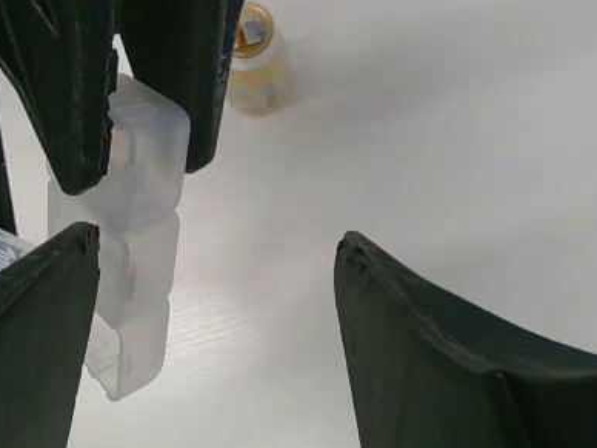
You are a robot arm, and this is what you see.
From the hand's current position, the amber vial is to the right.
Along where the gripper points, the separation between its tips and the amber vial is 21.1 cm.
